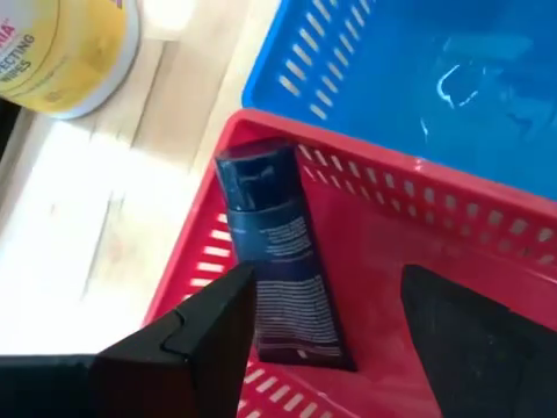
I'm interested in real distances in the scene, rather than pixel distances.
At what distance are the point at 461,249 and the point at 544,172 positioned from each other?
0.157 ft

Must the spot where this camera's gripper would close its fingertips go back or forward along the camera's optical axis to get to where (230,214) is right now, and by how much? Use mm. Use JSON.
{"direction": "forward", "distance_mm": 27}

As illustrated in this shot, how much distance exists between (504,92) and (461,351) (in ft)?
0.472

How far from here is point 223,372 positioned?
7.5cm

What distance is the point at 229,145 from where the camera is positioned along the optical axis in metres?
0.142

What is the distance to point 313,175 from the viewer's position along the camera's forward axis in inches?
6.98

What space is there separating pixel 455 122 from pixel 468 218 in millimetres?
64

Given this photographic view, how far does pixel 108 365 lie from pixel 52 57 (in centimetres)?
24.2

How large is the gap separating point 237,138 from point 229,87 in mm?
111

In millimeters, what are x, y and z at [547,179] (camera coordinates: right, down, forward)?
(114, -13, 152)

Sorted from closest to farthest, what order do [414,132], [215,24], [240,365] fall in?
[240,365], [414,132], [215,24]

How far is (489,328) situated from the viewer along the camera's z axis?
65 mm

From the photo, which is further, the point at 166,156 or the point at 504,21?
the point at 166,156

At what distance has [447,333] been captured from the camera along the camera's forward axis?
0.078 metres

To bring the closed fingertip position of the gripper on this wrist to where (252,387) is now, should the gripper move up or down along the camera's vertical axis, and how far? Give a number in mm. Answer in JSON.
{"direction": "down", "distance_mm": 54}

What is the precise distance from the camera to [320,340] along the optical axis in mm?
143

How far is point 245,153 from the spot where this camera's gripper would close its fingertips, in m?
0.052

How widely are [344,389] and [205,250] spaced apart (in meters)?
0.085

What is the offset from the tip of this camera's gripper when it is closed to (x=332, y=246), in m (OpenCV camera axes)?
(0.011, -0.002, 0.072)

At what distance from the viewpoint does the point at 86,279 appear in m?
0.245

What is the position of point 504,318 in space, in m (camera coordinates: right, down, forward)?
(0.043, 0.021, 0.069)

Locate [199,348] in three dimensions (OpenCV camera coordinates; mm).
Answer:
(-13, 23, 61)

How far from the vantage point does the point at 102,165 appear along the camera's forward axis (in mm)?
268

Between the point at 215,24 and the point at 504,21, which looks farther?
the point at 215,24

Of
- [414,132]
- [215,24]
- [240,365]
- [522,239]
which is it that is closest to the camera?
[240,365]

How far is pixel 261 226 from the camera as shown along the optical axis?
5.17 inches

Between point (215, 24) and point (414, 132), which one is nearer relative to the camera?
point (414, 132)
